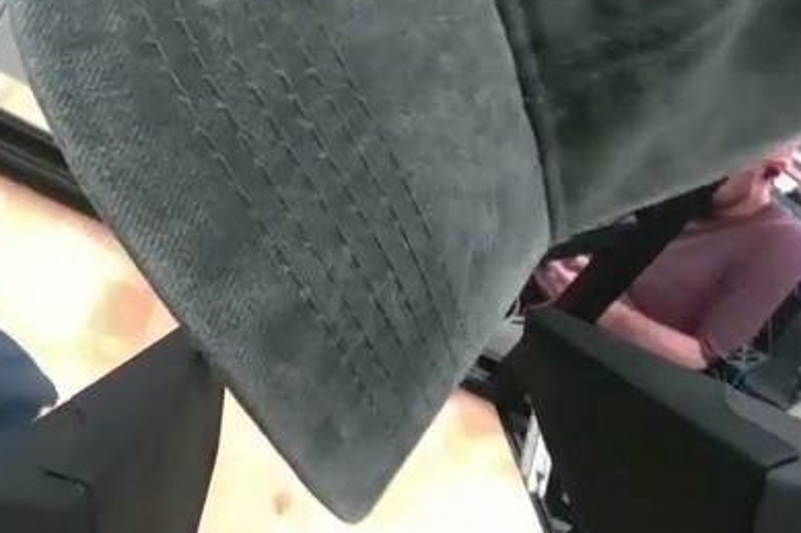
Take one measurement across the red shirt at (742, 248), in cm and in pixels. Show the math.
True span ≈ 31.6 cm
Edges: (679, 329), (778, 205)
Span in pixels = √((778 − 679)² + (329 − 205)²) = 159 px
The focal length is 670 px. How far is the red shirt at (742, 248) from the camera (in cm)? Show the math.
Distance = focal length × true span / span in pixels = 670 × 31.6 / 159 = 133.2 cm
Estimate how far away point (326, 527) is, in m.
0.443
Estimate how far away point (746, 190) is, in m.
1.334
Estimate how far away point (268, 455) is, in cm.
46.7
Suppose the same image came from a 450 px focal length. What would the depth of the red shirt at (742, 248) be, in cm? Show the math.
Distance = focal length × true span / span in pixels = 450 × 31.6 / 159 = 89.4 cm
